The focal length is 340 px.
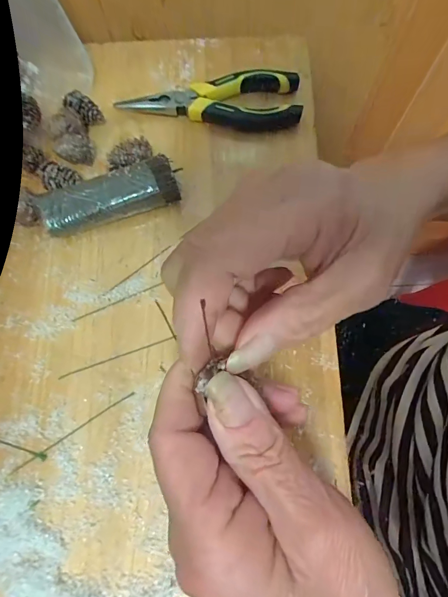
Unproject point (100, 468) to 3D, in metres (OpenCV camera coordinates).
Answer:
(-0.083, 0.114, 0.229)

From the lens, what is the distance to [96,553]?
214mm

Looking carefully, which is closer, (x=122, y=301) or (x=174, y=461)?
(x=174, y=461)

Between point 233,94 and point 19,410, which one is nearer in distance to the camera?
point 19,410

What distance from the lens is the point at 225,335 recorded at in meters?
0.137

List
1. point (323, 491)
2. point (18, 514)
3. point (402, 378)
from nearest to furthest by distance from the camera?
point (323, 491) < point (18, 514) < point (402, 378)

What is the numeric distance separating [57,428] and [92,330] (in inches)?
2.78

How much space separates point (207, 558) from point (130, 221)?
9.52 inches

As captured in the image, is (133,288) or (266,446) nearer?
(266,446)

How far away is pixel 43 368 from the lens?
0.249 meters

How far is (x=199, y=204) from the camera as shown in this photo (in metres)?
0.287

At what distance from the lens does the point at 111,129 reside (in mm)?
312

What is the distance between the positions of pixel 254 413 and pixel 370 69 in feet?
1.736

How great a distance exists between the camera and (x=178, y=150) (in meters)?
0.303

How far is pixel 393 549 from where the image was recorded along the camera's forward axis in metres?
0.258

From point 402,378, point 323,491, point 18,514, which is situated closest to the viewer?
point 323,491

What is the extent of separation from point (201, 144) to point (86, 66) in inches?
4.95

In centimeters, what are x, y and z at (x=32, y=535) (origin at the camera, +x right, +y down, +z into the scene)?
(-12.1, 15.0, 21.6)

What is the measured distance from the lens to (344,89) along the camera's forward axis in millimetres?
513

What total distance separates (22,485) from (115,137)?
28.3 centimetres

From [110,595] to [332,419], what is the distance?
0.572 ft

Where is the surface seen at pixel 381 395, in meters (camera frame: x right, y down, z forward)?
(0.152, 0.094, 0.331)

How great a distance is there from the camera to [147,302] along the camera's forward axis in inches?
10.29
